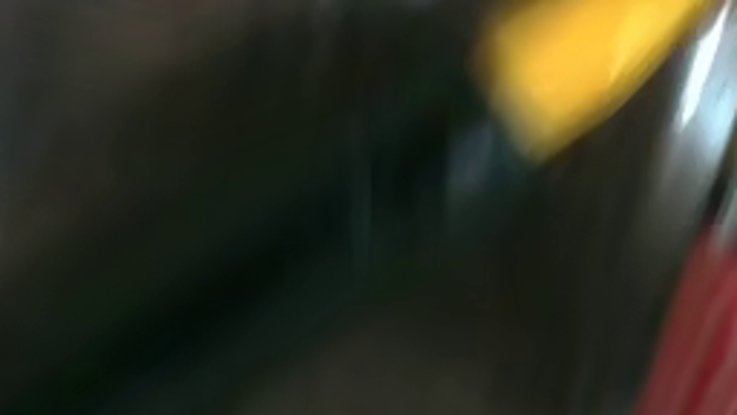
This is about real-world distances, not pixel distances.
A straight line from the point at (182,134) to the point at (421,168) would be 2.6 cm long.
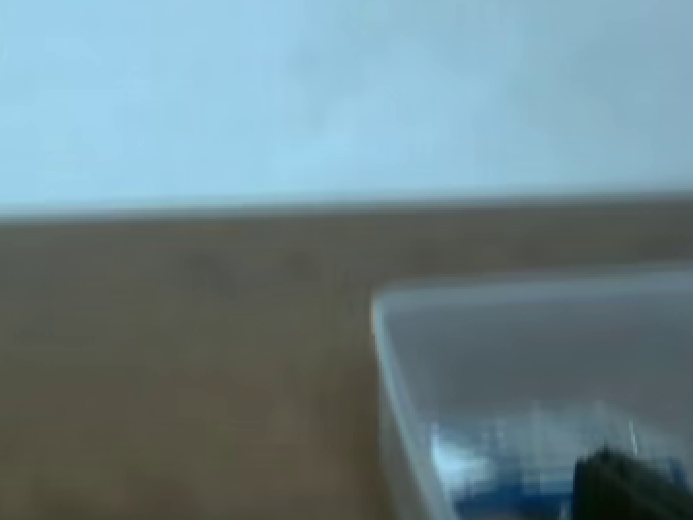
A straight line from the point at (170,374) to the point at (40,428) would be 8.9 cm long.
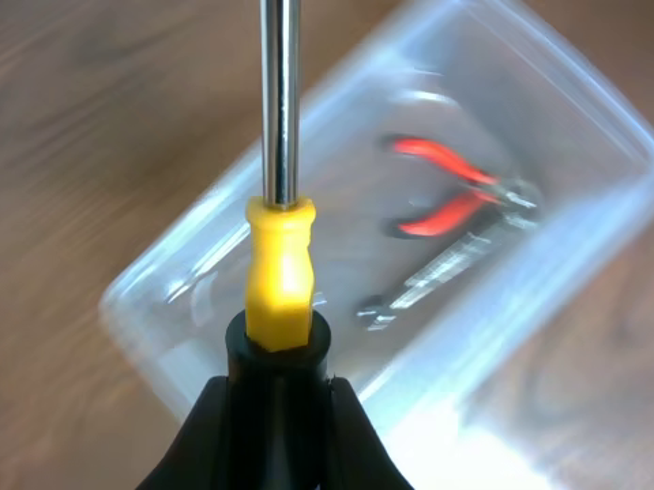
A straight line from the point at (491,433) to the point at (153,195) would be 33.0 cm long.
